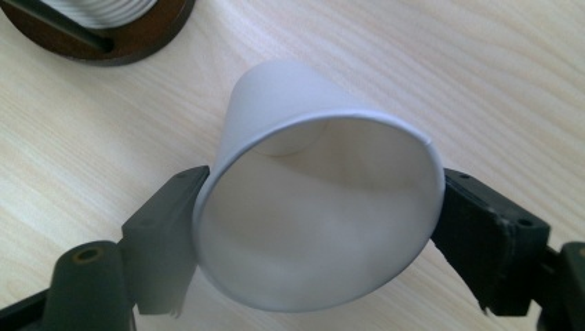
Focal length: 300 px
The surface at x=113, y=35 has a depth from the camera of 15.6 cm.
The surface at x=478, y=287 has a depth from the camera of 7.4 cm.
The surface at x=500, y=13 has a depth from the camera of 17.3 cm.
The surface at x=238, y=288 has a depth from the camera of 8.0 cm.
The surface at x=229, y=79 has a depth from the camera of 17.0 cm.
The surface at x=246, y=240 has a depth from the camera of 9.3 cm.
